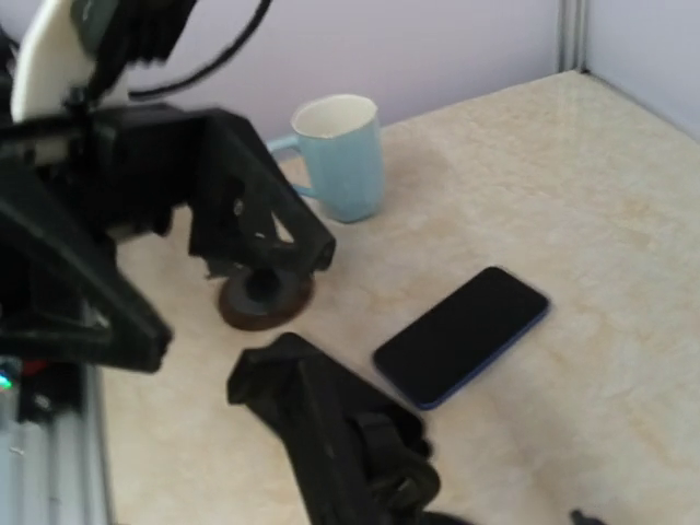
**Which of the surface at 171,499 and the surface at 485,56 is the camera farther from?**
the surface at 485,56

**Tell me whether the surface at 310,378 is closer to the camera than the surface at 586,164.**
yes

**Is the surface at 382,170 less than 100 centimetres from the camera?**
yes

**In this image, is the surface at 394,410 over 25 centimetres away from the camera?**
yes

